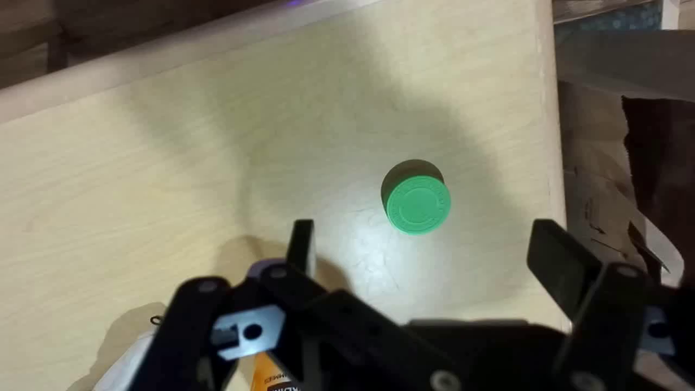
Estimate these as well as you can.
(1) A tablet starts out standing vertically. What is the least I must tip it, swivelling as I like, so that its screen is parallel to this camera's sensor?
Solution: 67°
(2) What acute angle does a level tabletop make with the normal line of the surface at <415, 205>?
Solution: 89°
